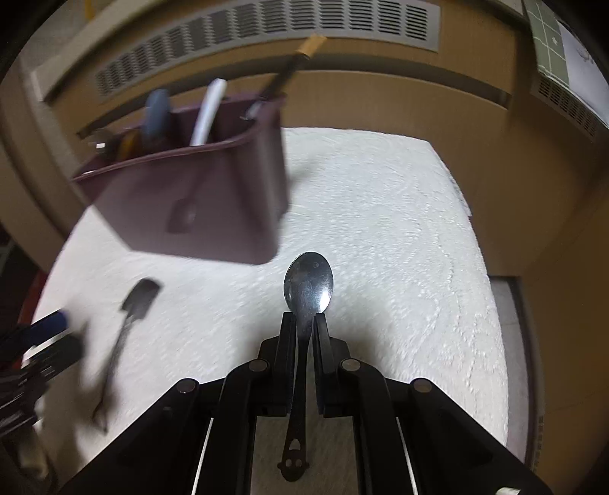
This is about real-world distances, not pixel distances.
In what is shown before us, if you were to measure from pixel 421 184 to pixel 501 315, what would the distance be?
761mm

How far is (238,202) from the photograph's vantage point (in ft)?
0.420

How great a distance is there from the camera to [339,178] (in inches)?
9.42

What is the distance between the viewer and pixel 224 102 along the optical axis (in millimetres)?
143

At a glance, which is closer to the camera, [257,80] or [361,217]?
[361,217]

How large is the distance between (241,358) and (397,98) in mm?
369

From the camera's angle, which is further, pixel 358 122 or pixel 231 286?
pixel 358 122

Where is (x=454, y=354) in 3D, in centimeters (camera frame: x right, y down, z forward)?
(10.4, 6.6, 12.8)

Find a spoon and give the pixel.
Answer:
[308, 284]

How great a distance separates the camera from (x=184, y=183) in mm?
117

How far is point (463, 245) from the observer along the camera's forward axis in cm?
17.9

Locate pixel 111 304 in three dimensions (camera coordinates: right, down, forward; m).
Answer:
(-0.185, 0.044, 0.167)

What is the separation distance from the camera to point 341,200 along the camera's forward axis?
219 mm

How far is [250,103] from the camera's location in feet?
0.465

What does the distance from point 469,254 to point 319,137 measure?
0.244 m

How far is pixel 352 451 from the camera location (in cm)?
10.1

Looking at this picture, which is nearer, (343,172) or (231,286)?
(231,286)
